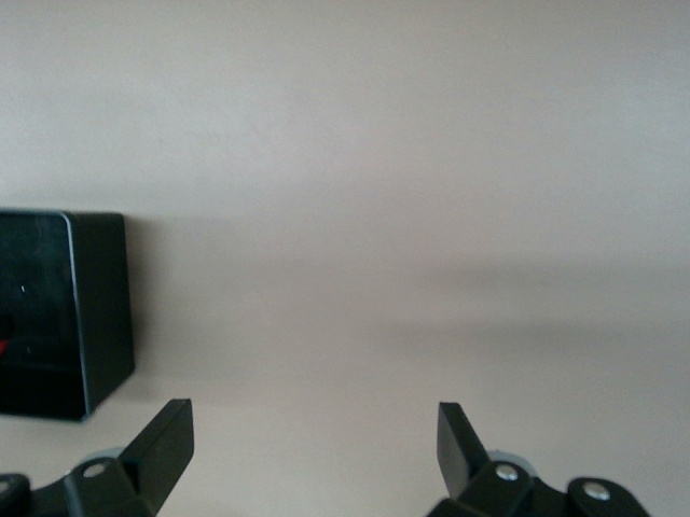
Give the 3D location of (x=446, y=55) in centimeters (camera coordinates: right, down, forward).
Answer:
(10.8, -22.4, 45.2)

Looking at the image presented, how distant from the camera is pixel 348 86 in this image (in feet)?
1.541

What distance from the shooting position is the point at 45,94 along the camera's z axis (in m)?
0.513

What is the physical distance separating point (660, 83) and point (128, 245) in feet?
2.097

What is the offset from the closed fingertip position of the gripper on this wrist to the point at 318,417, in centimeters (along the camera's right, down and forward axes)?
(-2.7, 14.6, 37.9)

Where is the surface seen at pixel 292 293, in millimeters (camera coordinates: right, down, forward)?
(-68, 41, 519)

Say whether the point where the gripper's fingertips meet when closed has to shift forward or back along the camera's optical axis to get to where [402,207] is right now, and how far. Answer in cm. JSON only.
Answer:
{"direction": "forward", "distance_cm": 32.2}

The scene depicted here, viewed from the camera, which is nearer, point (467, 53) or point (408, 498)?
point (467, 53)

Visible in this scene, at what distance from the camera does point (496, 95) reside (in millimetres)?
453

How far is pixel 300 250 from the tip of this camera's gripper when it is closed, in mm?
355

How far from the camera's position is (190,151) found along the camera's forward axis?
0.504 meters

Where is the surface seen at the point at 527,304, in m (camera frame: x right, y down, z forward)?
(0.211, 0.052, 0.488)

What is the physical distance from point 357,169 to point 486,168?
14.6 cm

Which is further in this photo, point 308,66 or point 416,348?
point 416,348

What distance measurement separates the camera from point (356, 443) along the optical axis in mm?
543

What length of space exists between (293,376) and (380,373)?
0.365 feet

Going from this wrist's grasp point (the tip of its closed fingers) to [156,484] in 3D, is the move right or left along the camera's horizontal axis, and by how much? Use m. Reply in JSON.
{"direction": "left", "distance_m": 0.045}

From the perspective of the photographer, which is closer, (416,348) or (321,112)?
(321,112)

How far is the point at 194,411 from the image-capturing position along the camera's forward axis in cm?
56.3

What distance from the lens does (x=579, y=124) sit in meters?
0.449

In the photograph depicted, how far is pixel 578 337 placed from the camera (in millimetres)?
487

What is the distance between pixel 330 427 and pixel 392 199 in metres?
0.304

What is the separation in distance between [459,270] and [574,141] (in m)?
0.187

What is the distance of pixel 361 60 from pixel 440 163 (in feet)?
0.473

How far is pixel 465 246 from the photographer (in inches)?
19.09
